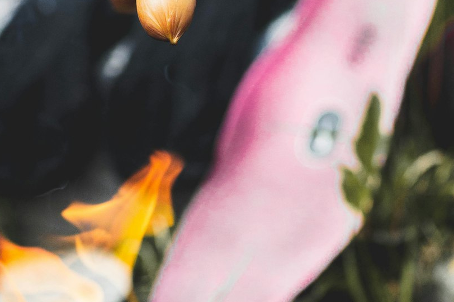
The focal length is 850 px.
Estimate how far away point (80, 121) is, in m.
0.584
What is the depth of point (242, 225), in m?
0.550
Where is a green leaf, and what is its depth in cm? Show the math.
Pixel: (369, 134)
Edge pixels: (365, 168), (375, 93)
Apparent span = √((375 − 365)² + (168 − 93)²) = 76 px
True span ≈ 4.5 cm
Depth = focal length × true span ÷ apparent span = 850 × 4.5 ÷ 76 = 50.3 cm
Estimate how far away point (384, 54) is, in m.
0.607
